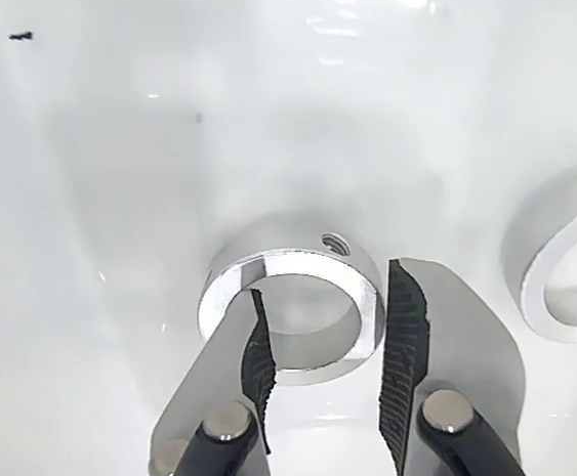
Prompt: For the log: distance between the point at column 150, row 193 and the point at column 371, row 382 in inches?
Response: 3.7

Prompt: camera to the point at column 278, row 31 distance pls
[inches]
Response: 4.2

Prompt: Does the camera see the point at column 417, row 174 at a greater distance than the point at column 371, row 382?
Response: No

Prompt: Estimate the camera's range to the point at column 357, row 311. [inches]
Response: 5.0

Prompt: depth of the point at column 243, row 282
[inches]
Response: 4.9

Prompt: What distance is the point at column 302, row 154 from the camera at in inches?
Response: 4.8

Prompt: Need depth of the point at column 150, row 193 from the camera. [inches]
Response: 5.1

